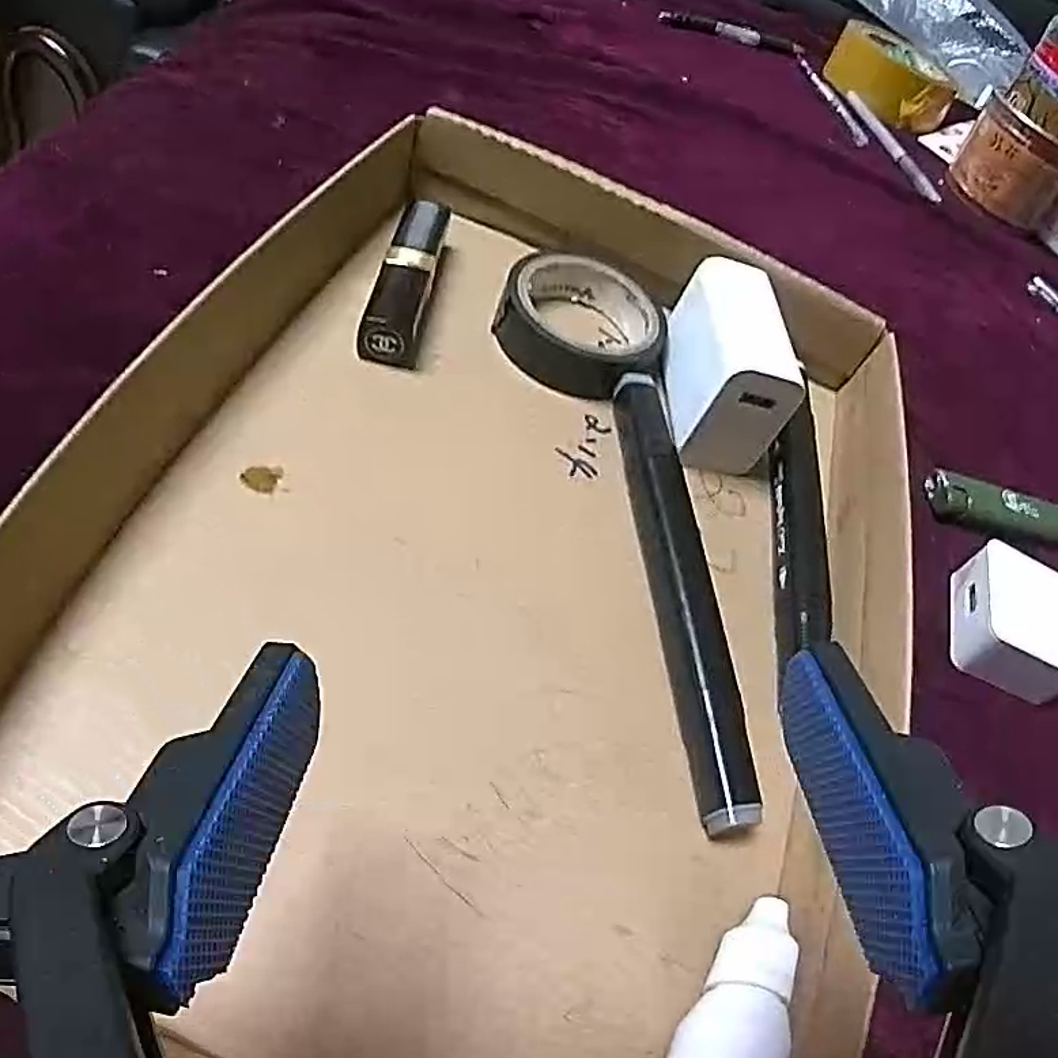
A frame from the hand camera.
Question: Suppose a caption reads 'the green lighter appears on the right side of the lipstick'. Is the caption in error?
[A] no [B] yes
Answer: [A] no

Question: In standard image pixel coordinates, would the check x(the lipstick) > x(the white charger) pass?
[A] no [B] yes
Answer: [A] no

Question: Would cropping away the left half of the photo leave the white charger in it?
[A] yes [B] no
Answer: [A] yes

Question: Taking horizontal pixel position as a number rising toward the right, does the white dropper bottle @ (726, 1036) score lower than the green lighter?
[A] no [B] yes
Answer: [B] yes

